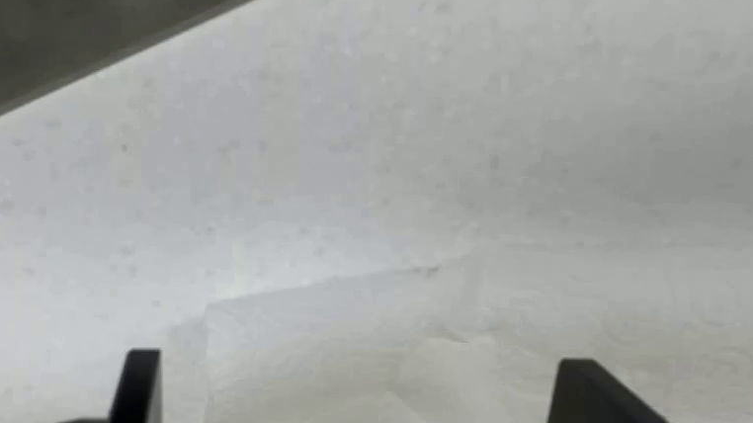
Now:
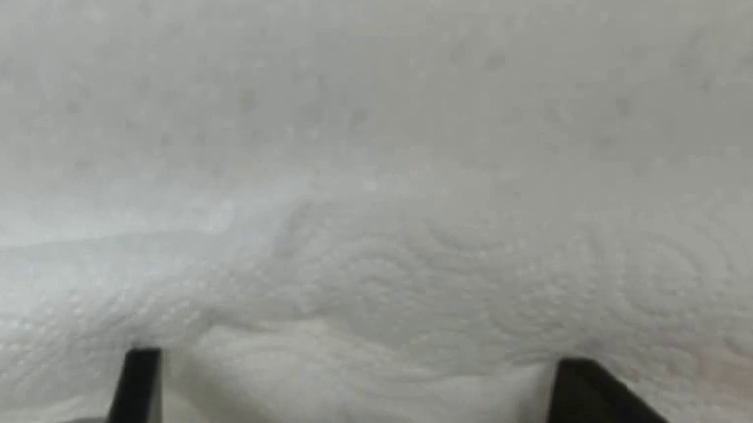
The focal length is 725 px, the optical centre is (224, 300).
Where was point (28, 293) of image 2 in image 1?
[342, 278]
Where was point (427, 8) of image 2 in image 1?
[613, 109]
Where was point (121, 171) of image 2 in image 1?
[408, 205]
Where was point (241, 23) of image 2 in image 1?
[496, 118]
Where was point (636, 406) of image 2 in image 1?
on the gripper
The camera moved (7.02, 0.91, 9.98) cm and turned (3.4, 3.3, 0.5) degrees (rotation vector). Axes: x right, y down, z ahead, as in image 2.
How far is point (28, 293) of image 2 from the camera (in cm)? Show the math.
In image 1: (342, 278)
Lens distortion: small
Without the rotation = (342, 278) rotated by (-3.4, -3.3, -0.5) degrees = (299, 320)
Shift in x = 299 − 28 = 271 px
Pixels from centre = 299 − 224 = 75 px
Depth = (focal length × move right − pixels from centre × move ahead) / shift = (725 × 7.02 − 75 × 9.98) / 271 = (5089.5 − 748.5) / 271 = 4341 / 271 = 16.0 cm
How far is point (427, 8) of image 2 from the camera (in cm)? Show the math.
In image 1: (613, 109)
Lens distortion: small
Without the rotation = (613, 109) rotated by (-3.4, -3.3, -0.5) degrees = (555, 156)
Shift in y = 156 − 8 = 148 px
Pixels from centre = 156 − 300 = -144 px
Depth = (focal length × move down − pixels from centre × move ahead) / shift = (725 × 0.91 − (-144) × 9.98) / 148 = (659.75 − (-1437.12)) / 148 = 2096.87 / 148 = 14.2 cm
